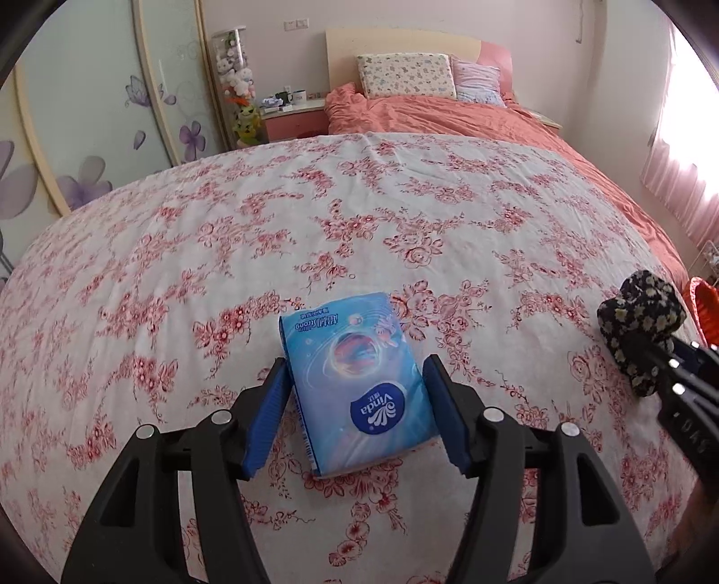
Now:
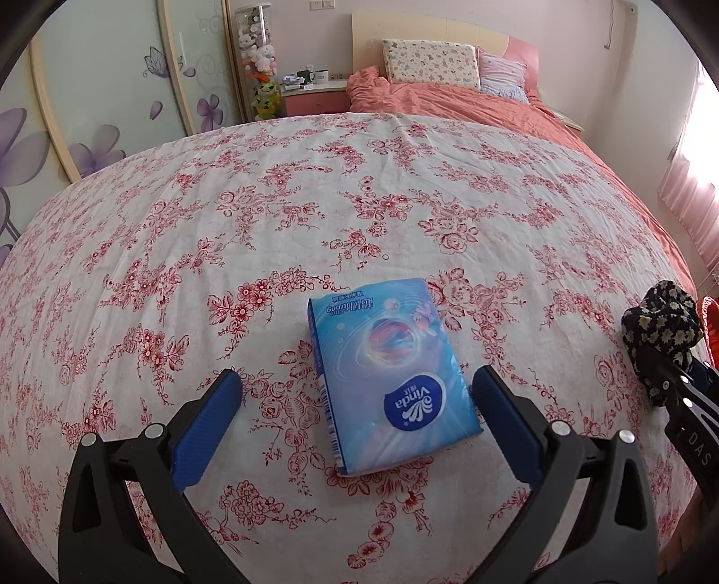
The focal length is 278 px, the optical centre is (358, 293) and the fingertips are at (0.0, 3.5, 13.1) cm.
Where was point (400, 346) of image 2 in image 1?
[363, 358]
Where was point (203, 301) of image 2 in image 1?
[189, 327]
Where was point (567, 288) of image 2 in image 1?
[536, 289]
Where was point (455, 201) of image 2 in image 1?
[421, 215]
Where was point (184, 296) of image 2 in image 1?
[172, 324]
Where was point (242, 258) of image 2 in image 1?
[222, 287]
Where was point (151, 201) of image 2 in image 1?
[138, 235]
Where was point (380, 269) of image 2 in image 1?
[347, 288]
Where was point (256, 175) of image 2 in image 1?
[233, 206]
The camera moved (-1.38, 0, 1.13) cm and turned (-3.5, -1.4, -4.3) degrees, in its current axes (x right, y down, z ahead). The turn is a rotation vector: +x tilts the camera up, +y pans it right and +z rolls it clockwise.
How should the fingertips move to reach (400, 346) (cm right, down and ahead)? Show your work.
Match in image 1: (363, 358)
Lens distortion: small
Without the rotation = (363, 358) rotated by (3.5, 1.4, 4.3) degrees = (365, 341)
Shift in x = 365 - 400 = -35 px
Pixels from centre = 365 - 358 = 7 px
Depth = (focal length * move right - pixels from centre * move ahead) / shift = (278 * (-1.38) - 7 * 1.13) / (-35) = (-383.64 - 7.91) / (-35) = -391.55 / (-35) = 11.2 cm
Right of the camera = (x - centre x) * depth / focal length = (400 - 358) * 11.2 / 278 = 1.7 cm
Down from the camera = (y - centre y) * depth / focal length = (346 - 293) * 11.2 / 278 = 2.1 cm
From the fingertips = (right, down, depth) - fingertips = (1.7, 2.1, 11.2) - (0.0, 3.5, 13.1) = (1.7, -1.4, -1.9) cm
Between the fingers? maybe
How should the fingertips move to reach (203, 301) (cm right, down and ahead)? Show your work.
Match in image 1: (189, 327)
Lens distortion: too large to triangulate
Depth by eye ≈ 14.0 cm
Right of the camera ≈ -8.8 cm
Down from the camera ≈ 0.4 cm
From the fingertips = (right, down, depth) - fingertips = (-8.8, 0.4, 14.0) - (0.0, 3.5, 13.1) = (-8.8, -3.1, 0.9) cm
Between the fingers? no
